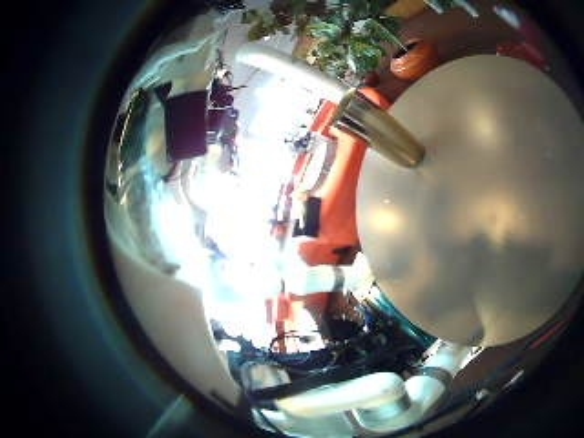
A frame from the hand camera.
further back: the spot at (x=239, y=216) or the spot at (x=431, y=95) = the spot at (x=239, y=216)
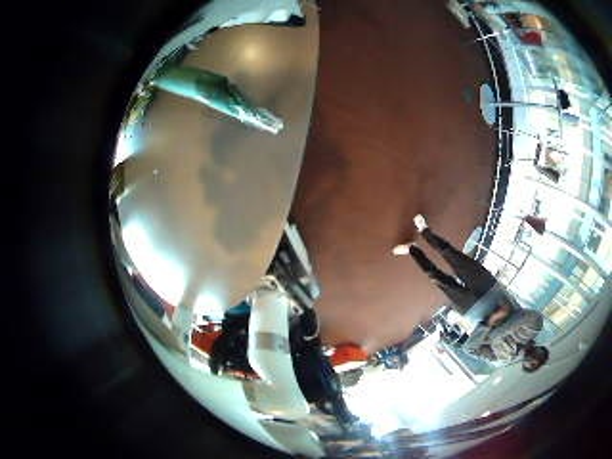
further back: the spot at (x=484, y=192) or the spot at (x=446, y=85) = the spot at (x=484, y=192)
